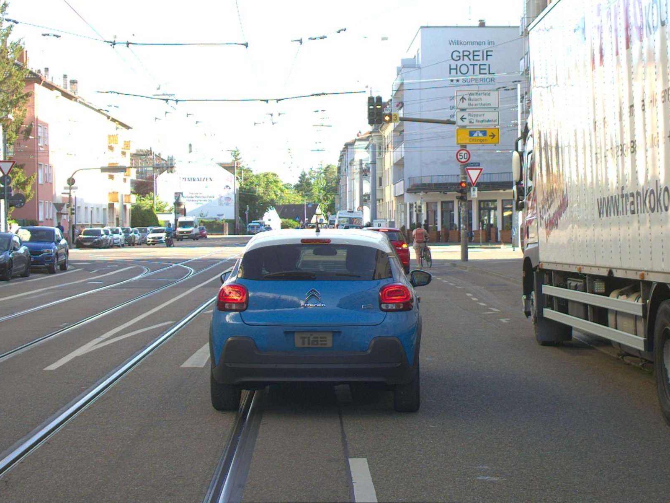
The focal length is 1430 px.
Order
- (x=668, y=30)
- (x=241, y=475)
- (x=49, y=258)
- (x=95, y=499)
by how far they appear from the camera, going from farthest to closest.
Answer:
(x=49, y=258)
(x=668, y=30)
(x=241, y=475)
(x=95, y=499)

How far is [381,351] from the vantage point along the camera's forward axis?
1082 cm

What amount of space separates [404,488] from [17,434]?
11.6 ft

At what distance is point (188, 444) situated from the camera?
10093 mm

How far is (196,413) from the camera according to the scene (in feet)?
38.6

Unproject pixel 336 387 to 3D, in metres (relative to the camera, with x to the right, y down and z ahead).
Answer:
(0.01, 1.01, 10.77)

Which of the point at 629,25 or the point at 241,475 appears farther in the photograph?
the point at 629,25

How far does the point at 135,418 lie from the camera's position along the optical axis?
449 inches

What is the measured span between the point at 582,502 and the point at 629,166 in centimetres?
477

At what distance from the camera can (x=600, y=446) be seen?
10.4m

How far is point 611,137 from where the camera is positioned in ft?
42.5

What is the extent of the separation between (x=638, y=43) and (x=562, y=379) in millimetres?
4230

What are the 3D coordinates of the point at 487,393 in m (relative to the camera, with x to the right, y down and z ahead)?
(1.42, 1.31, 13.36)

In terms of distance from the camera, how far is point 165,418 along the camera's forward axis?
1142 cm

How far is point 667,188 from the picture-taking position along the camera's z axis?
11.0 meters

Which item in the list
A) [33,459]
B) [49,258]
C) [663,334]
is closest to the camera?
[33,459]

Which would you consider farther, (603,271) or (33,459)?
(603,271)

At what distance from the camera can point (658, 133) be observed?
11198 mm

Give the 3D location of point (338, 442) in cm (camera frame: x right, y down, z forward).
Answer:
(3, 135, 1025)

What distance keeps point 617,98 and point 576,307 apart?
4.49 metres

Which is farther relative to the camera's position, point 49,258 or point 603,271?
point 49,258

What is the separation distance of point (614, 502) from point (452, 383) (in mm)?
5973

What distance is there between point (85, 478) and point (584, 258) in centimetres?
740
